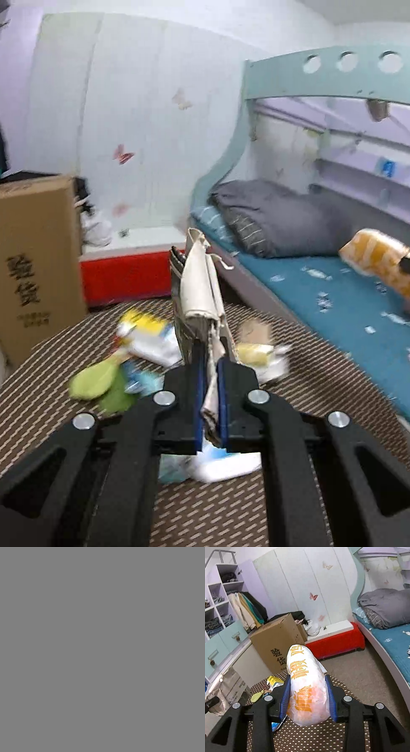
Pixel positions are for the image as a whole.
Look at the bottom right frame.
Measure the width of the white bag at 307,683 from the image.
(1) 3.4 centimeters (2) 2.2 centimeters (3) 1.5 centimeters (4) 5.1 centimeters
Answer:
(1) 3.4 centimeters
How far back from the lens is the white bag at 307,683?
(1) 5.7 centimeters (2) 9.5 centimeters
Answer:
(2) 9.5 centimeters
